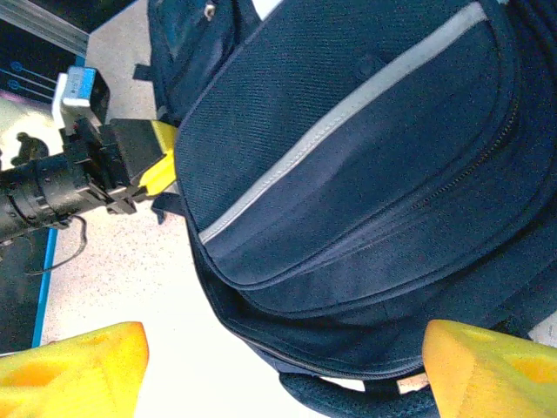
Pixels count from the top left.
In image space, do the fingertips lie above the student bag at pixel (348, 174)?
No.
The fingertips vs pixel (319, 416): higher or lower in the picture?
The fingertips are higher in the picture.
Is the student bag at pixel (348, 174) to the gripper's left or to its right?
In this image, the student bag at pixel (348, 174) sits on the gripper's right.
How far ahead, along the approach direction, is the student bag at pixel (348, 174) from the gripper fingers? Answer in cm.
The forward offset of the student bag at pixel (348, 174) from the gripper's fingertips along the approach axis is 9.5 cm.
